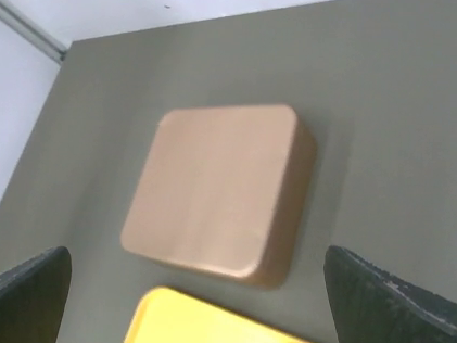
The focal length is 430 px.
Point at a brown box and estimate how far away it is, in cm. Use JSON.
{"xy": [220, 194], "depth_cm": 43.6}
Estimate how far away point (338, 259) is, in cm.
13.7
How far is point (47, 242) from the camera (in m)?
0.66
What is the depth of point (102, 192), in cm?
63.8
